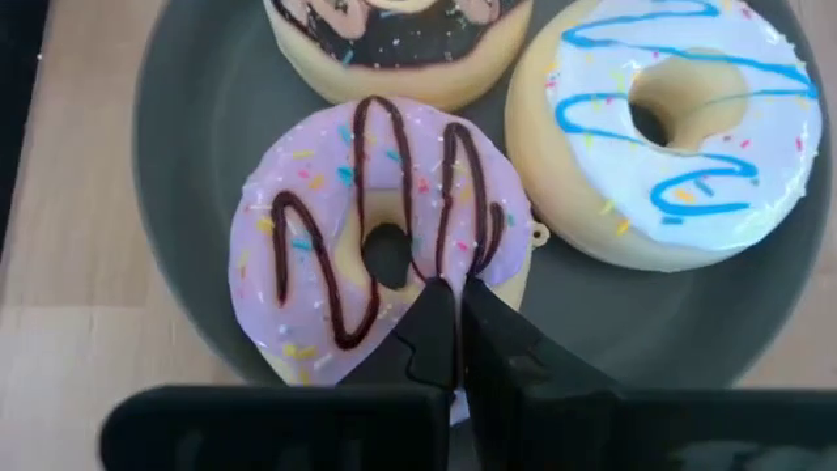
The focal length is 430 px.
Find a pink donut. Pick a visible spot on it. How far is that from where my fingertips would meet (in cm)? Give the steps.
Where the fingertips would meet: pixel (458, 307), depth ≈ 10.9 cm
Pink donut: pixel (385, 161), depth ≈ 9.9 cm
Ahead = object depth - fingertip depth = 9.9 - 10.9 = -1.0 cm
Right of the fingertips ≈ -1.8 cm
Down from the fingertips ≈ -3.6 cm
Total distance = √(ahead² + right² + down²) = √((-1.0)² + (-1.8)² + (-3.6)²) = 4.1 cm
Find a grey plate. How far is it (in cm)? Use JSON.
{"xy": [672, 331], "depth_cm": 12.1}
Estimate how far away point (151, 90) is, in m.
0.12
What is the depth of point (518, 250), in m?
0.10
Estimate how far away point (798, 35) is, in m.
0.12
